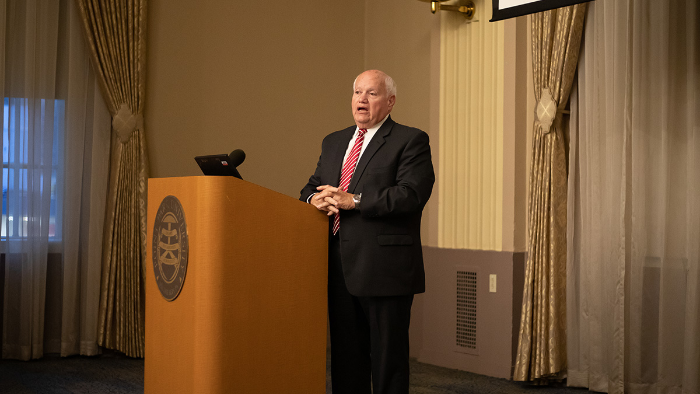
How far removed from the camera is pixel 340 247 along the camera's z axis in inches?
89.5

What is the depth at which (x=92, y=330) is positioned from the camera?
4121mm

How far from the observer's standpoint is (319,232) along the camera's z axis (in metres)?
2.21

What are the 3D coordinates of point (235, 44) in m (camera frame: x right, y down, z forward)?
(-0.85, -1.13, 4.64)

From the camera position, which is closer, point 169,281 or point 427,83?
point 169,281

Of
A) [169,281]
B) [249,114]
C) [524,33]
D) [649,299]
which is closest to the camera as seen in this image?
[169,281]

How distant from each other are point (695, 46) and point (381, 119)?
1.83m

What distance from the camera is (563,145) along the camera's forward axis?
3734 millimetres

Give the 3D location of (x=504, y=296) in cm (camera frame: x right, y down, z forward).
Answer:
(95, 61, 386)

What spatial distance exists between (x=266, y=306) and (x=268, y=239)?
216 mm

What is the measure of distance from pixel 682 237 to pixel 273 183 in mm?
2792

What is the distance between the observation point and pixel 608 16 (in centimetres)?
347

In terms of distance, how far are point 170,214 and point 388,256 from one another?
29.9 inches

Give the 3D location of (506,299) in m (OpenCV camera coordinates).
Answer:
(0.96, 0.63, 3.85)

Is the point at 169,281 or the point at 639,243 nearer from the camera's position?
the point at 169,281

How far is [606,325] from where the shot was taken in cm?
342

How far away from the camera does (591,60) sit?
3.60 m

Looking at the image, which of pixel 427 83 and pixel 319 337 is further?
pixel 427 83

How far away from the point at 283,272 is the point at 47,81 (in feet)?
9.34

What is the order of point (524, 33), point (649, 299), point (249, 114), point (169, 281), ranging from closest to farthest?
1. point (169, 281)
2. point (649, 299)
3. point (524, 33)
4. point (249, 114)

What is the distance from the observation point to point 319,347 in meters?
2.18

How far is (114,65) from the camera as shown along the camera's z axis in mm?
4211

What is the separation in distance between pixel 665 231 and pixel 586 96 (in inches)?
34.6
